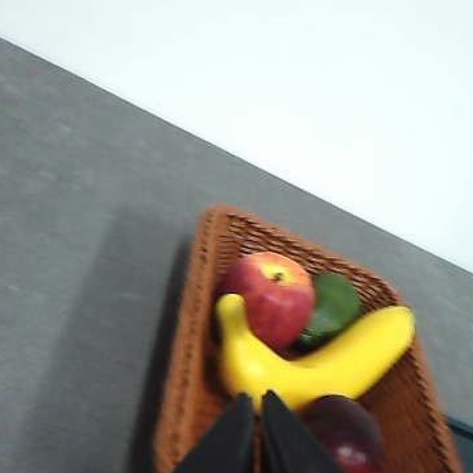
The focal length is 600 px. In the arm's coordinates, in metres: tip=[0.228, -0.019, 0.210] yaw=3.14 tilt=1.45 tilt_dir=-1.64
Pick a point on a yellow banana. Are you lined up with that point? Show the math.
Yellow banana: pixel (316, 364)
Spot straight below the gripper: below the image
Error right in the image ≈ 0.109 m
Error up in the image ≈ 0.225 m
Image right, in the arm's axes = (cos(yaw), sin(yaw)) = (cos(3.14), sin(3.14)) = (-1.000, 0.002)
Image up, in the arm's axes = (-sin(yaw), cos(yaw)) = (-0.002, -1.000)
Move = error right × image right + error up × image up = 0.109 × (-1.000, 0.002) + 0.225 × (-0.002, -1.000) = (-0.109, -0.225) m
Target = tip + move = (0.228, -0.019) + (-0.109, -0.225) = (0.119, -0.244) m
Distance to move = √((-0.109)² + (-0.225)²) = 0.250 m
Lined up (within 0.02 m)? 0.250 ≥ 0.02, so no
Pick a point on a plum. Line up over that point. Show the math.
Plum: pixel (347, 438)
Spot straight below the gripper: below the image
Error right in the image ≈ 0.116 m
Error up in the image ≈ 0.153 m
Image right, in the arm's axes = (cos(yaw), sin(yaw)) = (cos(3.14), sin(3.14)) = (-1.000, 0.002)
Image up, in the arm's axes = (-sin(yaw), cos(yaw)) = (-0.002, -1.000)
Move = error right × image right + error up × image up = 0.116 × (-1.000, 0.002) + 0.153 × (-0.002, -1.000) = (-0.116, -0.153) m
Target = tip + move = (0.228, -0.019) + (-0.116, -0.153) = (0.112, -0.172) m
Distance to move = √((-0.116)² + (-0.153)²) = 0.192 m
Already lined up (within 0.02 m)? 0.192 ≥ 0.02, so no
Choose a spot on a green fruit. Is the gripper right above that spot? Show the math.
Green fruit: pixel (333, 307)
Spot straight below the gripper: below the image
Error right in the image ≈ 0.126 m
Error up in the image ≈ 0.295 m
Image right, in the arm's axes = (cos(yaw), sin(yaw)) = (cos(3.14), sin(3.14)) = (-1.000, 0.002)
Image up, in the arm's axes = (-sin(yaw), cos(yaw)) = (-0.002, -1.000)
Move = error right × image right + error up × image up = 0.126 × (-1.000, 0.002) + 0.295 × (-0.002, -1.000) = (-0.127, -0.295) m
Target = tip + move = (0.228, -0.019) + (-0.127, -0.295) = (0.101, -0.314) m
Distance to move = √((-0.127)² + (-0.295)²) = 0.321 m
Lined up (within 0.02 m)? 0.321 ≥ 0.02, so no
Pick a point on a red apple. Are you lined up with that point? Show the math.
Red apple: pixel (270, 295)
Spot straight below the gripper: below the image
Error right in the image ≈ 0.063 m
Error up in the image ≈ 0.247 m
Image right, in the arm's axes = (cos(yaw), sin(yaw)) = (cos(3.14), sin(3.14)) = (-1.000, 0.002)
Image up, in the arm's axes = (-sin(yaw), cos(yaw)) = (-0.002, -1.000)
Move = error right × image right + error up × image up = 0.063 × (-1.000, 0.002) + 0.247 × (-0.002, -1.000) = (-0.063, -0.247) m
Target = tip + move = (0.228, -0.019) + (-0.063, -0.247) = (0.165, -0.266) m
Distance to move = √((-0.063)² + (-0.247)²) = 0.255 m
Lined up (within 0.02 m)? 0.255 ≥ 0.02, so no
